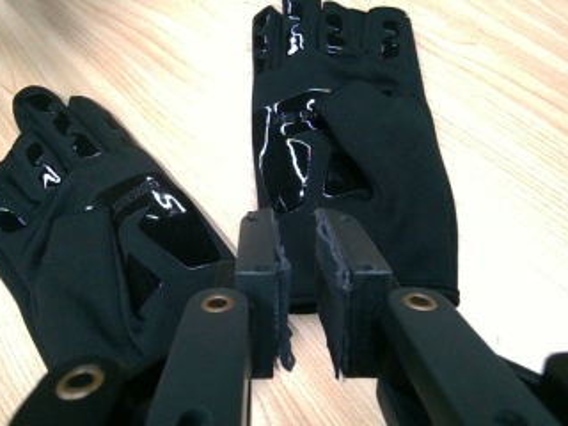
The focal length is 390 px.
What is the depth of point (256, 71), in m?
0.232
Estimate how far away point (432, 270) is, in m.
0.171
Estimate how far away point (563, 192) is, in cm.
19.4
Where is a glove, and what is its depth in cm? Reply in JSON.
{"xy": [77, 217], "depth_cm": 19.7}
